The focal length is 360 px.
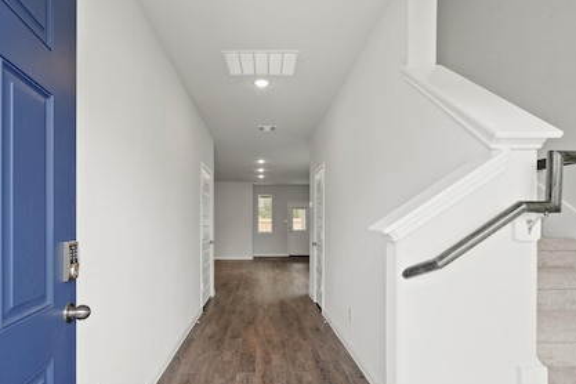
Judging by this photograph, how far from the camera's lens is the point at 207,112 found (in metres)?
4.68

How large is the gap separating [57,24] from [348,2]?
6.33ft

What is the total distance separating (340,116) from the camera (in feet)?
12.9

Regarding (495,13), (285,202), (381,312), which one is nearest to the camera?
(381,312)

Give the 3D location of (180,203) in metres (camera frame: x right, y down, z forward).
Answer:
(-1.12, 0.13, 3.63)

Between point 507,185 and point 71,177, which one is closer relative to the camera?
point 71,177

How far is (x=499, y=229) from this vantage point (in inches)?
51.9

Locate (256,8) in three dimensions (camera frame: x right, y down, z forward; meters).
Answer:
(-0.23, -1.22, 2.53)

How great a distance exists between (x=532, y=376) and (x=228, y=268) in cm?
878

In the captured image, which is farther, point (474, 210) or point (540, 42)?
point (540, 42)

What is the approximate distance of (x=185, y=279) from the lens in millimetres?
3674

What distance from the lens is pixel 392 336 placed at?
4.30 ft

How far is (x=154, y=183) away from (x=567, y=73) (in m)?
2.94

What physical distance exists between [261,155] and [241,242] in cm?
523

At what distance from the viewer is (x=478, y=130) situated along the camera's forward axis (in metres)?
1.52

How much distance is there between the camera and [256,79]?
3658 millimetres

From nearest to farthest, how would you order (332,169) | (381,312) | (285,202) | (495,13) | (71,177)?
(71,177), (381,312), (495,13), (332,169), (285,202)

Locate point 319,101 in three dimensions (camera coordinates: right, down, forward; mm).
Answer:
(351, -1031, 4325)

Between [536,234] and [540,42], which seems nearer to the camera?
[536,234]

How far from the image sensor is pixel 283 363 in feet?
9.67

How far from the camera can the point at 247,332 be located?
3.85 meters

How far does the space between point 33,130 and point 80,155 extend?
2.13ft

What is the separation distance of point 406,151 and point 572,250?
127 cm
